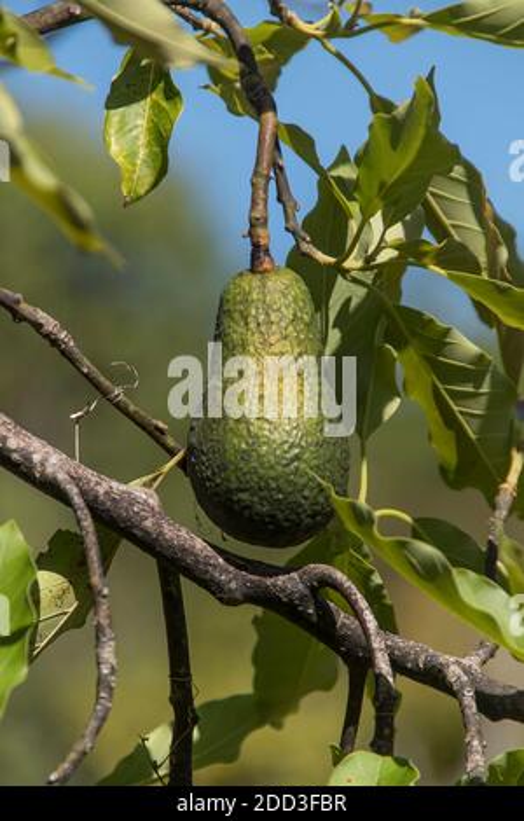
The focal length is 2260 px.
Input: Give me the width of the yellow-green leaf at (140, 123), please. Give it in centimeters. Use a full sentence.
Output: The physical width of the yellow-green leaf at (140, 123) comes out to 3.8 centimeters.
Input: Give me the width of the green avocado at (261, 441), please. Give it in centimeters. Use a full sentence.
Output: The physical width of the green avocado at (261, 441) comes out to 7.7 centimeters.
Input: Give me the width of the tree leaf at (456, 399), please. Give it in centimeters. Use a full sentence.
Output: The physical width of the tree leaf at (456, 399) comes out to 4.9 centimeters.
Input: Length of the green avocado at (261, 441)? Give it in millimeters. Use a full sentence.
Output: Judging from the image, the green avocado at (261, 441) is about 138 millimeters long.
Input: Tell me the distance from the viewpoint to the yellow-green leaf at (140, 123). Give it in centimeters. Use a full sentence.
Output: The distance from the camera to the yellow-green leaf at (140, 123) is 126.8 centimeters.
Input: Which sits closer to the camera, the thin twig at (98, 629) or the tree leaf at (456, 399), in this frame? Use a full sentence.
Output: Comparing the thin twig at (98, 629) and the tree leaf at (456, 399), the smaller distance from the camera belongs to the thin twig.
